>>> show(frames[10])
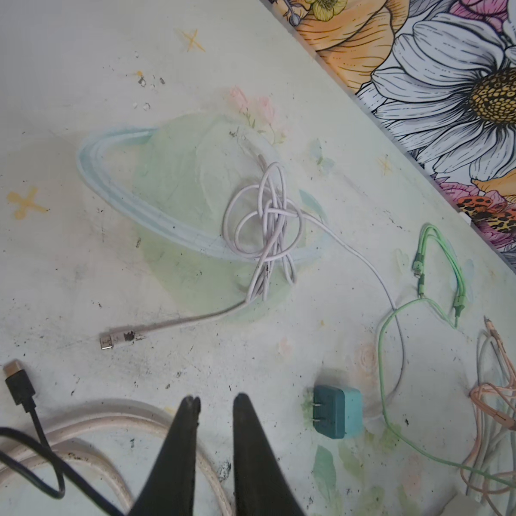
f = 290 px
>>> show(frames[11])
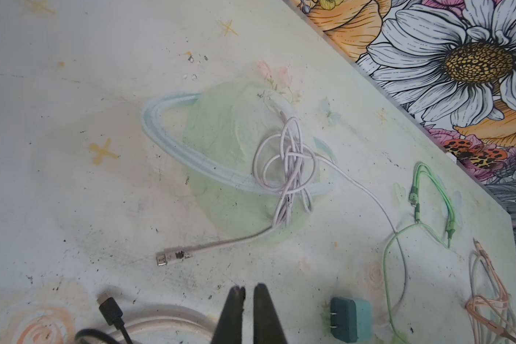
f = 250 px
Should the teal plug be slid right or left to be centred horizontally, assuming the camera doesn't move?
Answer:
Left
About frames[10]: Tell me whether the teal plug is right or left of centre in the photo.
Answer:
Right
